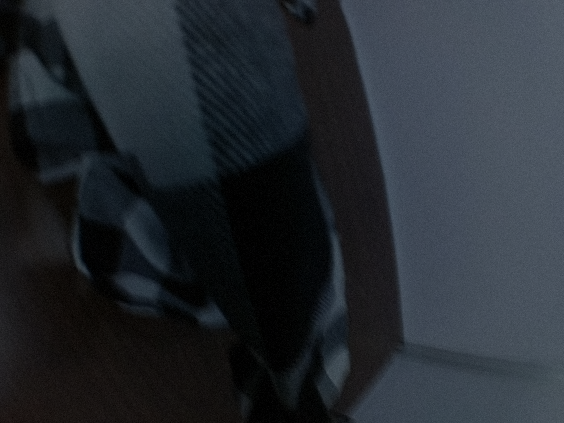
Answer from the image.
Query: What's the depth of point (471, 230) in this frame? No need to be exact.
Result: 451 mm.
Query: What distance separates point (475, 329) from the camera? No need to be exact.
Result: 491 mm.
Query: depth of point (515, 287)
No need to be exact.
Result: 414 mm.
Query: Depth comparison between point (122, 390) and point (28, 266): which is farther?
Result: Point (122, 390).
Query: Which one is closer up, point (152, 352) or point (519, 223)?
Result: Point (152, 352).
